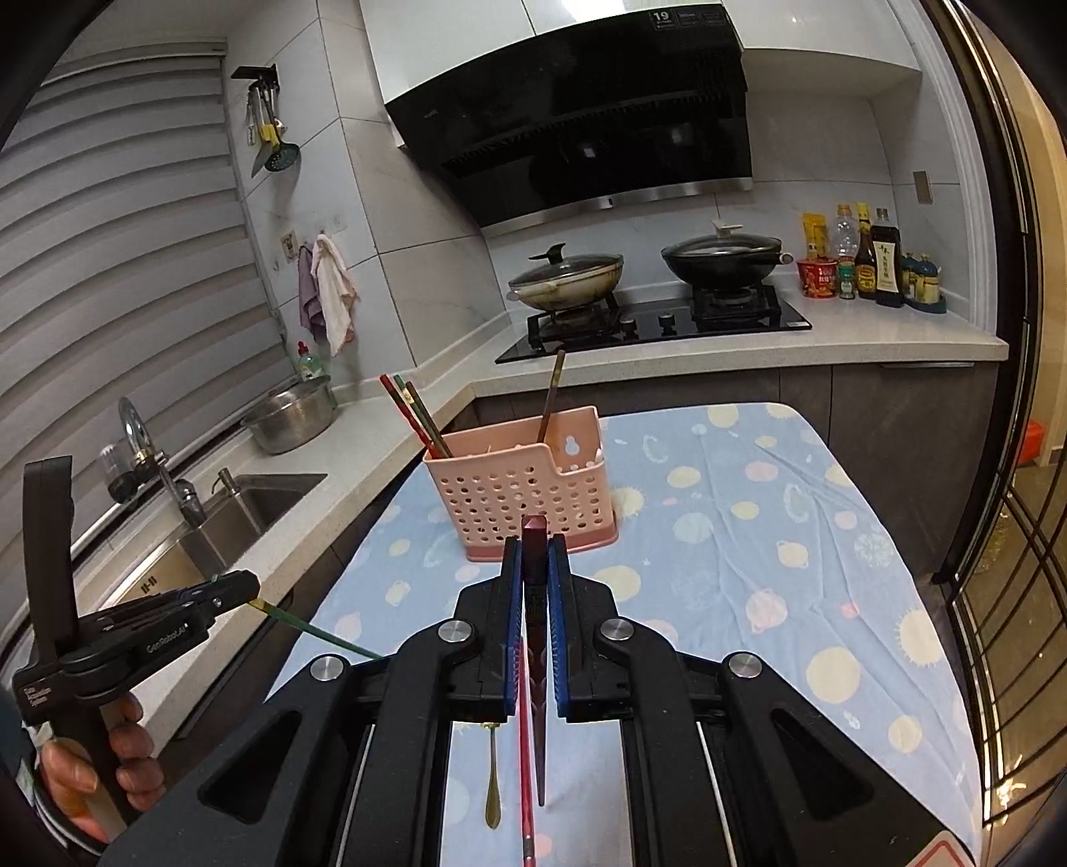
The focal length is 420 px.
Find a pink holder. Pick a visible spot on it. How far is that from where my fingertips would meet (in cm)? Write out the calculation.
Where the fingertips would meet: at (539, 562), depth ≈ 12.9 cm
Pink holder: at (501, 477), depth ≈ 41.5 cm
Ahead = object depth - fingertip depth = 41.5 - 12.9 = 28.6 cm
Right of the fingertips ≈ -3.6 cm
Down from the fingertips ≈ -0.7 cm
Straight-line distance = √(ahead² + right² + down²) = √(28.6² + (-3.6)² + (-0.7)²) = 28.8 cm
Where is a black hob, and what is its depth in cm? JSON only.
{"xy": [609, 323], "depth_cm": 102.4}
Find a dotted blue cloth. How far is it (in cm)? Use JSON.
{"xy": [750, 543], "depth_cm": 38.9}
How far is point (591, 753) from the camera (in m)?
0.25
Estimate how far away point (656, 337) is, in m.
0.85
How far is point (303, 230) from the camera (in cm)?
86.0
